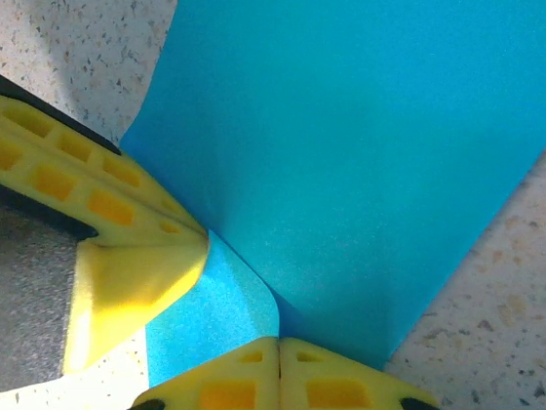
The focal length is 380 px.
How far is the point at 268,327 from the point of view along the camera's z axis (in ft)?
0.31

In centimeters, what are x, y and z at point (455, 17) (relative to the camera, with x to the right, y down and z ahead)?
(3.4, -3.5, 7.2)

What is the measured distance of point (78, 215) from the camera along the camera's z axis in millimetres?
71

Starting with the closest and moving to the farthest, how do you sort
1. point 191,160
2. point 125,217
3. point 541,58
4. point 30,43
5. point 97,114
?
point 541,58 < point 125,217 < point 191,160 < point 97,114 < point 30,43

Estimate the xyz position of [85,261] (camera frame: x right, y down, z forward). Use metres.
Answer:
(-0.033, 0.010, 0.068)

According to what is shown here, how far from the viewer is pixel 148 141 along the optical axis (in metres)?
0.12

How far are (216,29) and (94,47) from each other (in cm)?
5.5

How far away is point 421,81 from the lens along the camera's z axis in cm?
7.5

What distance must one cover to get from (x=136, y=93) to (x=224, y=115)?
0.04 metres

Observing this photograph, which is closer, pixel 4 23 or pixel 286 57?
pixel 286 57

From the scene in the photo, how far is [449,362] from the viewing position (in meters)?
0.07

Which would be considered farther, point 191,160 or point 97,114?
point 97,114

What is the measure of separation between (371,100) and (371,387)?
0.06m

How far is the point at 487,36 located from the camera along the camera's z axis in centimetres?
6.9

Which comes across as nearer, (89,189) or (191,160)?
(89,189)

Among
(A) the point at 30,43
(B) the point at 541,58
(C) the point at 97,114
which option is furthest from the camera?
(A) the point at 30,43

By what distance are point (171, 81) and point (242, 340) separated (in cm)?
7.5

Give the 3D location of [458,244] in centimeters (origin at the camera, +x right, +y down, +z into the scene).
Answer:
(3.6, 0.8, 7.3)

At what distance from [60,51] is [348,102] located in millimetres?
117

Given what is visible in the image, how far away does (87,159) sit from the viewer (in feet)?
0.31

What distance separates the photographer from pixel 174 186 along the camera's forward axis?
112 millimetres

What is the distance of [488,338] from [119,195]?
0.268 feet

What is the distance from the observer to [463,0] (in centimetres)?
7.1
